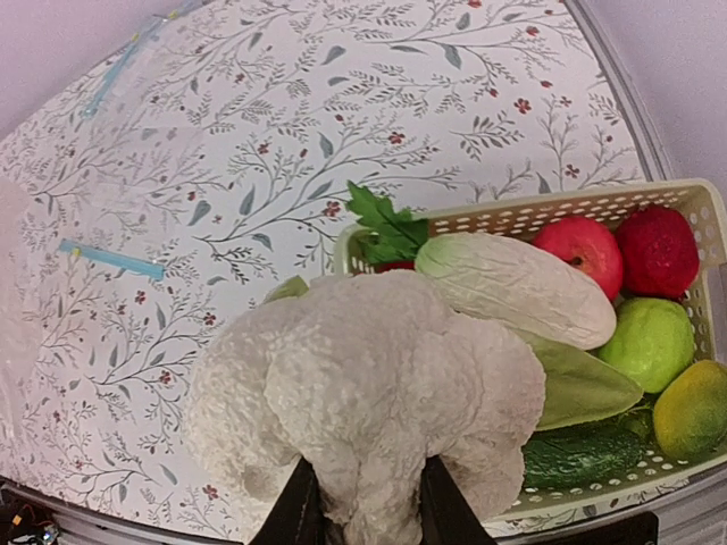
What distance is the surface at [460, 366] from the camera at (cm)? Approximately 8.6 cm.
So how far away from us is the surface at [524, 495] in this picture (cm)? Approximately 22.5 cm.
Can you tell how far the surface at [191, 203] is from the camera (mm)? Approximately 391 mm.
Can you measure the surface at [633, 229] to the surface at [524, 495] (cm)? Approximately 20.5 cm.
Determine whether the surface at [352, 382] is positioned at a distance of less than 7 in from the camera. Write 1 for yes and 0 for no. 1
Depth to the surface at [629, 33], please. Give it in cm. Approximately 28.8 cm.
